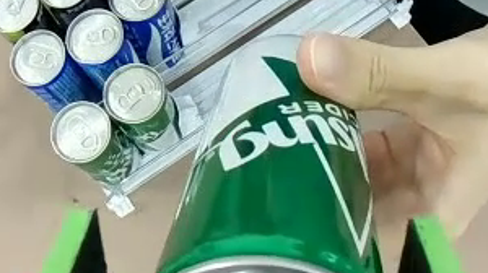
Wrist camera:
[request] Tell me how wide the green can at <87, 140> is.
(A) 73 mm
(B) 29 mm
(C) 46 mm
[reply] C
